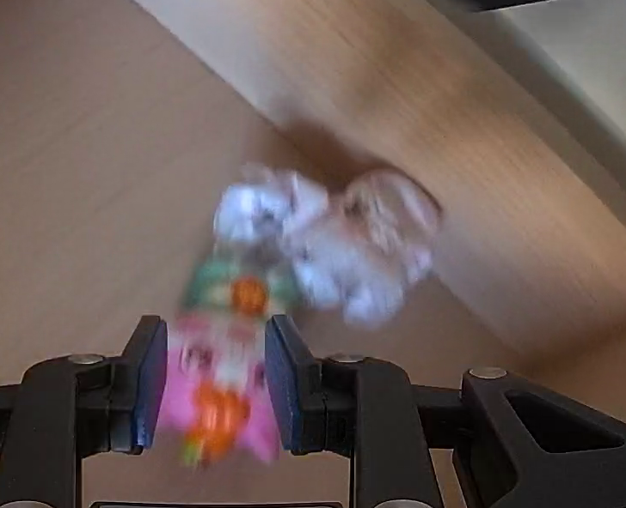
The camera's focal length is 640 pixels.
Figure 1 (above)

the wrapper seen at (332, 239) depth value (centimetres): 26
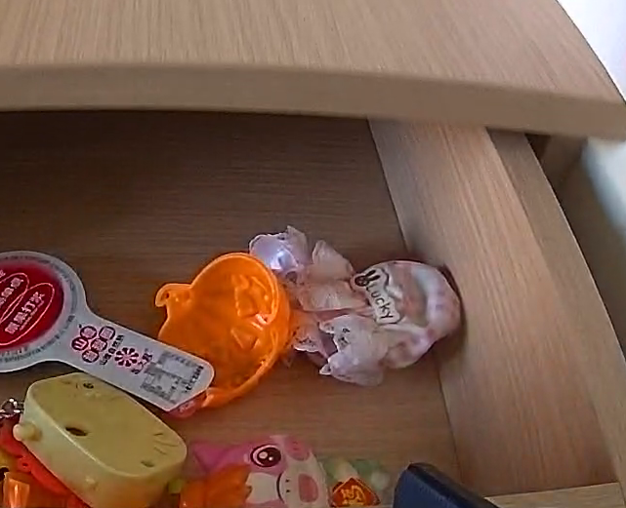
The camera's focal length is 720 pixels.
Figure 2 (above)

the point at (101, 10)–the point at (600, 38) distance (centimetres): 18
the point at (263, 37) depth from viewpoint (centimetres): 22
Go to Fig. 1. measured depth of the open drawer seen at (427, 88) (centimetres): 25
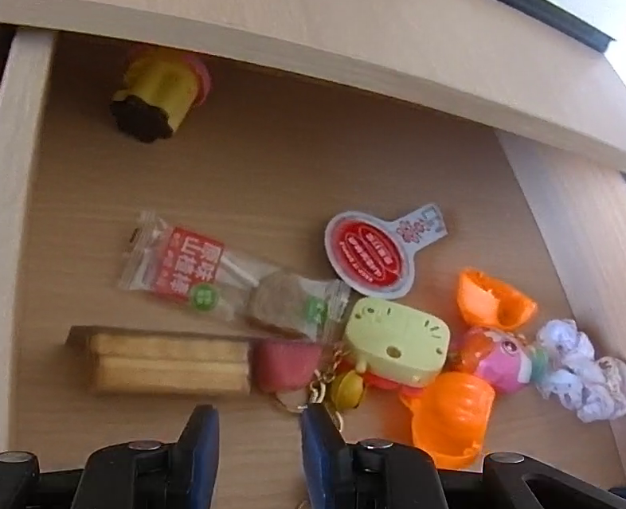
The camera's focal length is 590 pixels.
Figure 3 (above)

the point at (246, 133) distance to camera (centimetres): 38
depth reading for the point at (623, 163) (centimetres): 36
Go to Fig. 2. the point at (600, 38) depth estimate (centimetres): 25
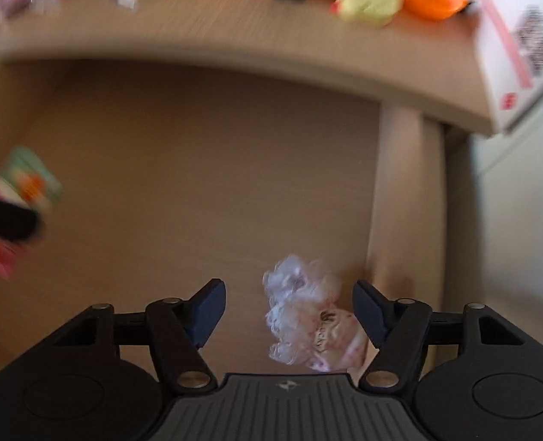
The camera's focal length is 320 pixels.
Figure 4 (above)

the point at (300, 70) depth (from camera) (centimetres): 16
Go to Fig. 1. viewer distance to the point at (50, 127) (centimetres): 25
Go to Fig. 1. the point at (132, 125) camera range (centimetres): 26
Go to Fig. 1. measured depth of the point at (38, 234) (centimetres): 23
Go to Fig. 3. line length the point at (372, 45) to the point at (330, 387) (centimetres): 17
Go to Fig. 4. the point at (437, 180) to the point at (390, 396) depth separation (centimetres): 12
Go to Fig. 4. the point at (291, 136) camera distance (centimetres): 28
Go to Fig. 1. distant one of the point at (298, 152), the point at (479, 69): point at (298, 152)
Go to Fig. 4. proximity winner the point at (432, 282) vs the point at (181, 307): point at (181, 307)
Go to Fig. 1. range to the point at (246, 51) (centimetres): 28
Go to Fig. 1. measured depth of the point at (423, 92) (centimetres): 26
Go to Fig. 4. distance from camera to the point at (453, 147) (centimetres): 21
